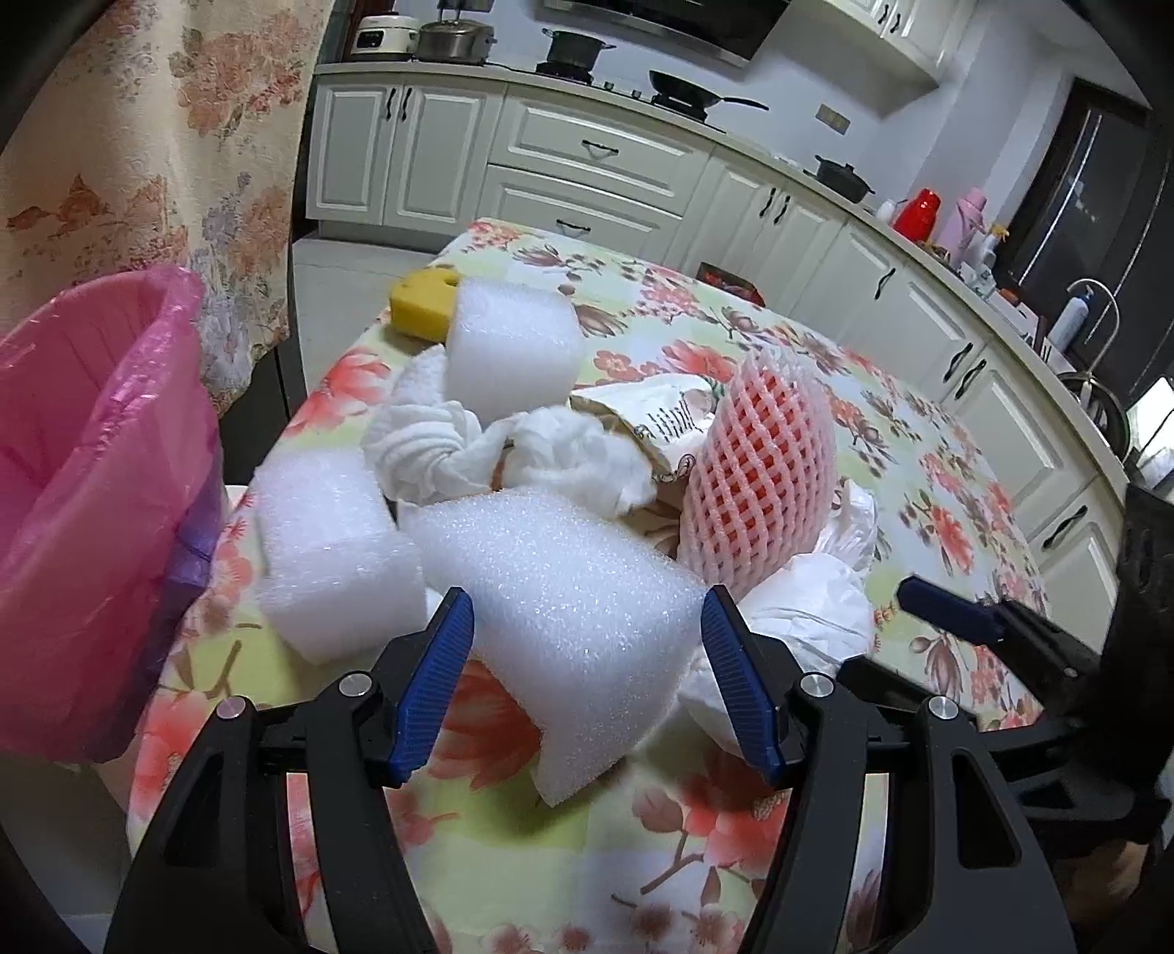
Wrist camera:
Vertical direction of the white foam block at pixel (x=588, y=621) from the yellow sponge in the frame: down
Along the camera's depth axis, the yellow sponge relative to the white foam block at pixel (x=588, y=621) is farther.
